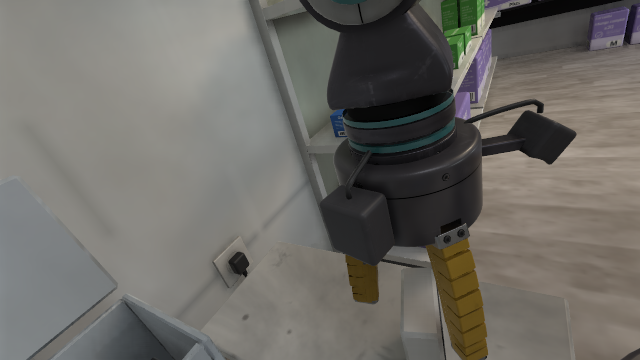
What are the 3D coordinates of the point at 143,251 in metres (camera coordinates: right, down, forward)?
(-0.305, 0.123, 0.507)

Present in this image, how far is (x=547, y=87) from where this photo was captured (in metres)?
2.026

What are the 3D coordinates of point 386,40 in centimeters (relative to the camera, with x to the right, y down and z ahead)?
(3.0, -6.2, 13.1)

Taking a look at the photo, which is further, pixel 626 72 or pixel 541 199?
pixel 626 72

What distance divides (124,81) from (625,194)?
4.990ft

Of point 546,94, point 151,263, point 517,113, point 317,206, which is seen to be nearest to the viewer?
point 151,263

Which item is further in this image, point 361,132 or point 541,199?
point 541,199

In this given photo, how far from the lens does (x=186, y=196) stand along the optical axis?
570mm

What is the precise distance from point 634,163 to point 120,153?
67.22 inches

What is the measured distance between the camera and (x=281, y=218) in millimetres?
806

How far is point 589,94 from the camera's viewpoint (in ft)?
5.799

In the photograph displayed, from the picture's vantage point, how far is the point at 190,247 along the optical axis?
58.1cm

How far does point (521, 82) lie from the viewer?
2.240 metres

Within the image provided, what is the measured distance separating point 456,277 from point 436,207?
0.159 ft

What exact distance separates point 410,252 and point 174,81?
763mm

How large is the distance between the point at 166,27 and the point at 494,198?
1.253 metres

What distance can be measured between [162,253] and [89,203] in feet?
0.488

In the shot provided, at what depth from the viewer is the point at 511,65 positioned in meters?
2.668

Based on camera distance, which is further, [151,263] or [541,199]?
[541,199]

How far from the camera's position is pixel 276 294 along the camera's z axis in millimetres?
415

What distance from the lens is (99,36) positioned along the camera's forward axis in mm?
444

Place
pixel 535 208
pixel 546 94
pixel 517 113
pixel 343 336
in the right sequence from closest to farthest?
pixel 343 336 → pixel 535 208 → pixel 517 113 → pixel 546 94

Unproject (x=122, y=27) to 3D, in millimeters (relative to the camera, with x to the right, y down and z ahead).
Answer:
(-315, -243, 469)
